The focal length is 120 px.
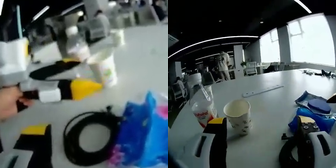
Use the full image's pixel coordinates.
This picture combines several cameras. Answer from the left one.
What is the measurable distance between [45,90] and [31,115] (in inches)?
9.30

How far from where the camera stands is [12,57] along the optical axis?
169mm

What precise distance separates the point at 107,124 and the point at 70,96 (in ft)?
0.298

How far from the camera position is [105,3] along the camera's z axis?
3.979 meters

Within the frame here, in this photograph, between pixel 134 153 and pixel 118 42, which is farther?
pixel 118 42

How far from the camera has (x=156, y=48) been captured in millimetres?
419

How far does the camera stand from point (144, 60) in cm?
37.4

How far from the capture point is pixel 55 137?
0.252 m

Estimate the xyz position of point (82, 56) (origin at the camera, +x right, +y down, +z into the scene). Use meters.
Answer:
(-0.005, -0.077, 0.340)

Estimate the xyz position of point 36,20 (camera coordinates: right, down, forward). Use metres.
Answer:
(-2.201, -2.567, 4.504)

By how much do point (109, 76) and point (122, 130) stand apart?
0.515ft

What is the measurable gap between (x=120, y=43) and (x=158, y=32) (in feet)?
0.893

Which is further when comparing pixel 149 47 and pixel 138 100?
pixel 149 47

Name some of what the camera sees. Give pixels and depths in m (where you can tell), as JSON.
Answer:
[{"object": "pouch", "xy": [149, 131], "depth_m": 0.138}, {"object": "cable", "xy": [89, 134]}]

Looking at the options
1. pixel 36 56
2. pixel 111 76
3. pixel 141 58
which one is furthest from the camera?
pixel 36 56

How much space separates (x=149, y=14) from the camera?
1.781m

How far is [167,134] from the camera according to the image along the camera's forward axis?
14.4cm

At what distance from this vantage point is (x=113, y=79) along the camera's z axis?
31.9cm
